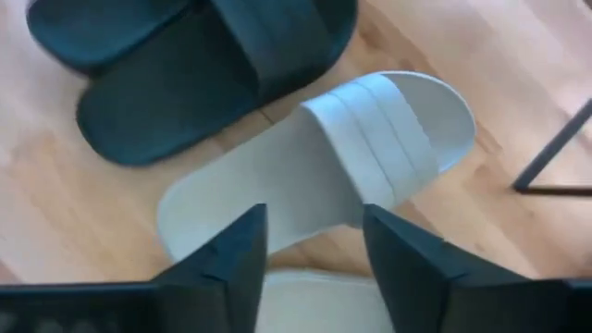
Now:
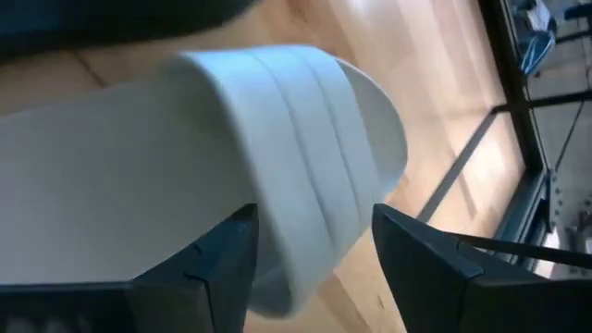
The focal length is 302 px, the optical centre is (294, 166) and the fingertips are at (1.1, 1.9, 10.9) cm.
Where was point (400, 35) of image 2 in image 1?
[474, 26]
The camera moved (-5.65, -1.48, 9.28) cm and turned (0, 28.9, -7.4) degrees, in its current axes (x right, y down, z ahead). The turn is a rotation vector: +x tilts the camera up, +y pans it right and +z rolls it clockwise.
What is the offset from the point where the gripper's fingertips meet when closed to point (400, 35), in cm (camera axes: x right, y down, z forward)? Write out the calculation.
Same point in image 1: (474, 26)
Lens distortion: small
Without the rotation = (474, 26) rotated by (0, -28.9, 7.4) degrees = (318, 59)
Disparity in x = 318 - 400 = -82 px
Pixels from centre = 318 - 294 = 24 px
Depth = (focal length * move right - pixels from centre * move ahead) / disparity = (302 * (-5.65) - 24 * 9.28) / (-82) = (-1706.3 - 222.72) / (-82) = -1929.02 / (-82) = 23.5 cm
Right of the camera = (x - centre x) * depth / focal length = (400 - 294) * 23.5 / 302 = 8.2 cm
Down from the camera = (y - centre y) * depth / focal length = (35 - 166) * 23.5 / 302 = -10.2 cm
From the fingertips = (right, down, depth) - fingertips = (8.2, -10.2, 23.5) - (1.1, 1.9, 10.9) = (7.1, -12.1, 12.6) cm
Between the fingers? no
